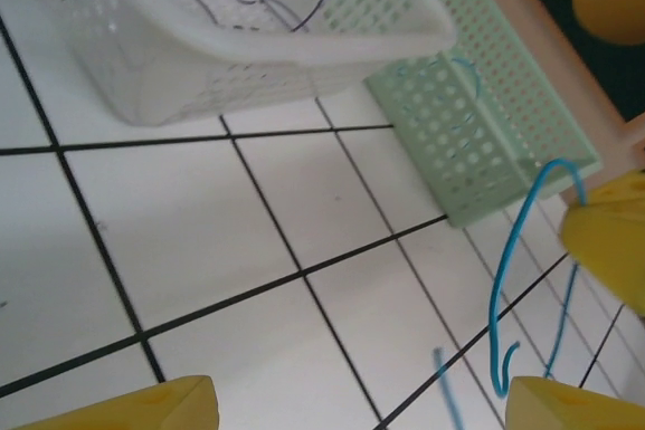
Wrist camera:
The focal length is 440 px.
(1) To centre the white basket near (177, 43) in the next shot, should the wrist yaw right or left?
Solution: left
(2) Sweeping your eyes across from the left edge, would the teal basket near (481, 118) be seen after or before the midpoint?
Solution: after
